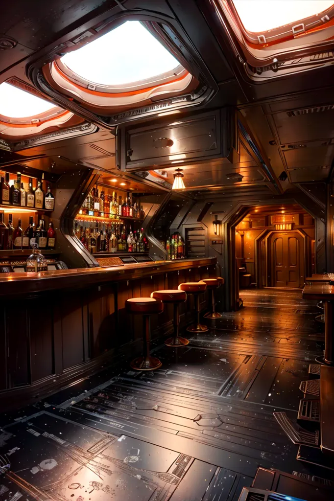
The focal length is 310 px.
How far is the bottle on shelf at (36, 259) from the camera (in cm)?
401.6
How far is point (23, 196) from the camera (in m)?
4.72
